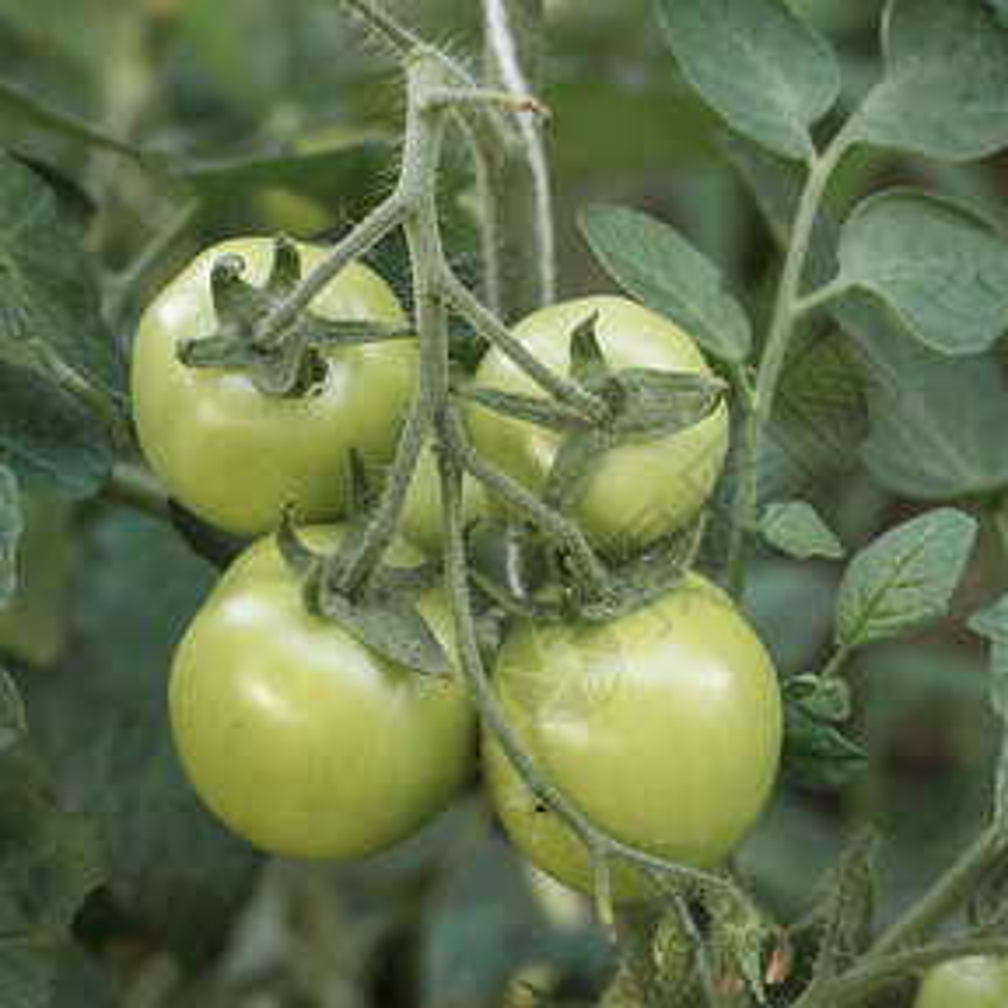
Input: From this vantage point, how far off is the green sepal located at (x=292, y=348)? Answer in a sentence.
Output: In this image, the depth of the green sepal located at (x=292, y=348) is roughly 49.4 centimetres.
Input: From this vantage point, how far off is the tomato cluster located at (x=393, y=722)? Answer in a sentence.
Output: In this image, the depth of the tomato cluster located at (x=393, y=722) is roughly 50.0 centimetres.
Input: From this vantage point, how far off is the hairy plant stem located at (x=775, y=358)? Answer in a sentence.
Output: In this image, the depth of the hairy plant stem located at (x=775, y=358) is roughly 56.0 centimetres.
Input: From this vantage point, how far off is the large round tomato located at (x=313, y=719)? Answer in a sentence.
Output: In this image, the depth of the large round tomato located at (x=313, y=719) is roughly 49.3 centimetres.
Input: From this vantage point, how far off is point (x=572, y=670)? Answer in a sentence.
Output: In this image, the depth of point (x=572, y=670) is roughly 50.1 centimetres.
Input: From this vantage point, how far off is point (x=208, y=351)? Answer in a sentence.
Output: In this image, the depth of point (x=208, y=351) is roughly 48.9 centimetres.
